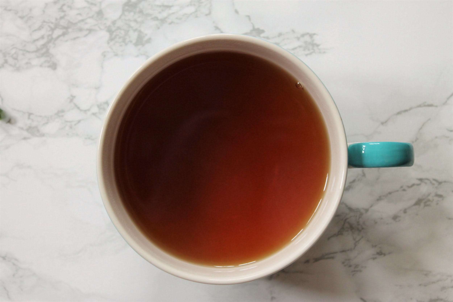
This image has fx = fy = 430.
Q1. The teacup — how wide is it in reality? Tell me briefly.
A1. roughly 3.7 inches

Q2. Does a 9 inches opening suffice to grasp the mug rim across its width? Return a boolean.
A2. True

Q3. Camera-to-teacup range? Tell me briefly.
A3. Estimated at 6.8 inches.

